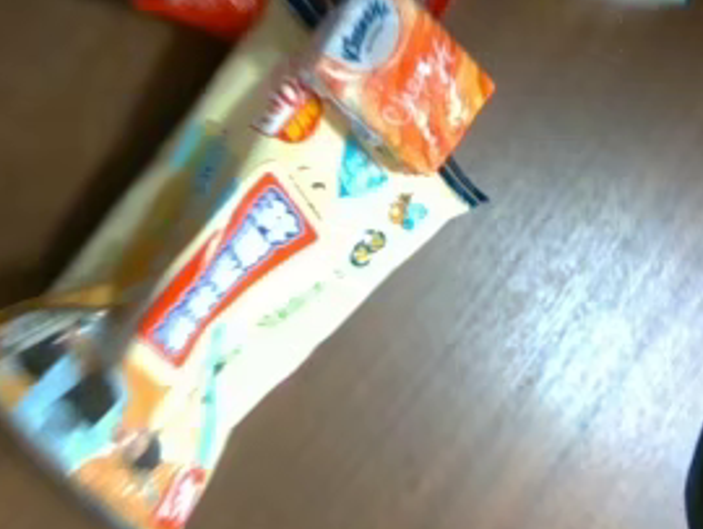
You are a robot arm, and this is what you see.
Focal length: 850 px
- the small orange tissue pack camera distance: 345 millimeters
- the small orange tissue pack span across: 77 millimeters
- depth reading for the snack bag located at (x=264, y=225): 351 millimeters
